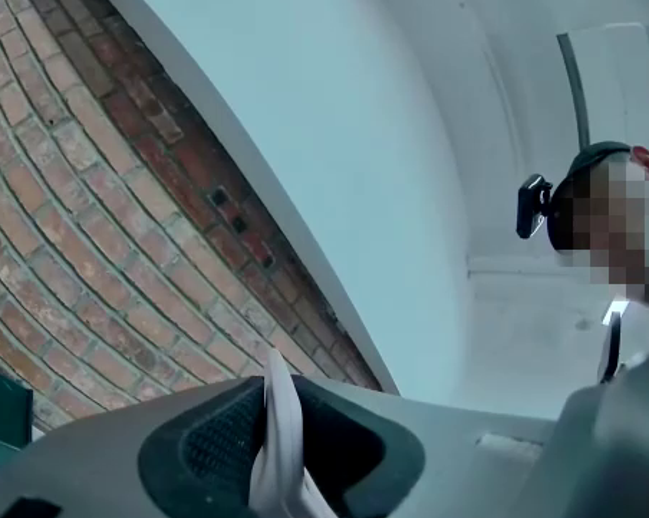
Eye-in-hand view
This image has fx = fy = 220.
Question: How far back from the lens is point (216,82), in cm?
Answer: 29.1cm

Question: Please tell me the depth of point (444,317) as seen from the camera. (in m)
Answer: 1.278m

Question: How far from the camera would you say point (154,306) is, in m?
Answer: 0.339m

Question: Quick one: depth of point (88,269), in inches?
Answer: 9.7in

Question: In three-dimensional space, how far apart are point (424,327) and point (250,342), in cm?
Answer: 83.4cm

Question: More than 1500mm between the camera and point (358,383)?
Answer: no

